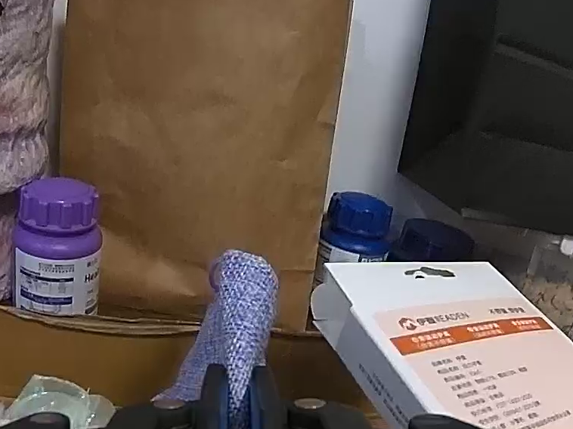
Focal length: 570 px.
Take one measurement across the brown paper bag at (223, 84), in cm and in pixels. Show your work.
Actual span ≈ 19.9 cm
Edges: (63, 64), (338, 100)
Apparent span = sqrt((338 - 63)^2 + (100 - 64)^2) = 277 px
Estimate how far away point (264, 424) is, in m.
0.103
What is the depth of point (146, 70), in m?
0.370
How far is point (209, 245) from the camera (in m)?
0.404
